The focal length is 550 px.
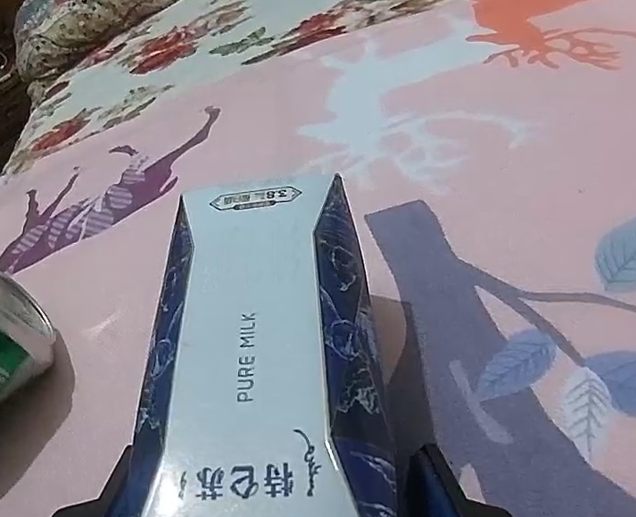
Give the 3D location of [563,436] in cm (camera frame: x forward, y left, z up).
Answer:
(12.0, -6.1, -4.1)

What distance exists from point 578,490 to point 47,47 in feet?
4.570

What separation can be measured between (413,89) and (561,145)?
4.11 inches

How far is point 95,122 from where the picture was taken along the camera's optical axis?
0.705m

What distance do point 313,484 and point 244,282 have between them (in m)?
0.048

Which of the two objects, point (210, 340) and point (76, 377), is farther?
point (76, 377)

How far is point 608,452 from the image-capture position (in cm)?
11.2

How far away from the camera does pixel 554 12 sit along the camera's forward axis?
0.318m

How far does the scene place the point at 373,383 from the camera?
4.06 inches

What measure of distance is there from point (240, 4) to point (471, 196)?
879 mm

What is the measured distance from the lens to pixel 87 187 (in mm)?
349

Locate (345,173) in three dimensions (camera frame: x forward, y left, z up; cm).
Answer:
(24.0, -1.2, 3.7)

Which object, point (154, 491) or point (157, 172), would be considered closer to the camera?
point (154, 491)

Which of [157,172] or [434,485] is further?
[157,172]

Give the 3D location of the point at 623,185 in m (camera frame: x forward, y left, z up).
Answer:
(0.177, -0.110, 0.029)

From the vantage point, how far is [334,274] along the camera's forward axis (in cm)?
12.0

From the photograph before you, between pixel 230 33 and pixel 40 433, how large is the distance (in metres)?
0.729

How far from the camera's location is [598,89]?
23.1cm

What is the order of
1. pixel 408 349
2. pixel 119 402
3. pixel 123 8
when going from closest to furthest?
pixel 408 349
pixel 119 402
pixel 123 8

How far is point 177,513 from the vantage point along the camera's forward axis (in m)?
0.076

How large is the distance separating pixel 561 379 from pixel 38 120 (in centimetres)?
98.1

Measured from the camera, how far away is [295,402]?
0.092 meters

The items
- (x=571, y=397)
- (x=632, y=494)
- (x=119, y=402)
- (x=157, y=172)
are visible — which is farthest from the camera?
(x=157, y=172)
